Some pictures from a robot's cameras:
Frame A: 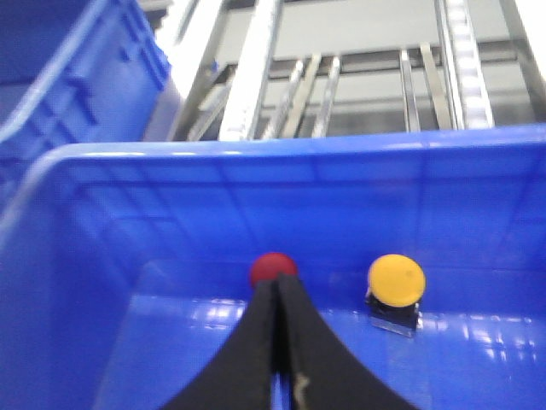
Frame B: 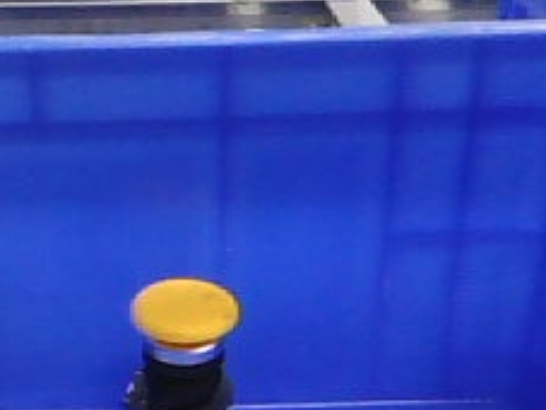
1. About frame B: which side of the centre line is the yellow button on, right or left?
Left
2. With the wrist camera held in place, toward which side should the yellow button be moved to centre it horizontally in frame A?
Left
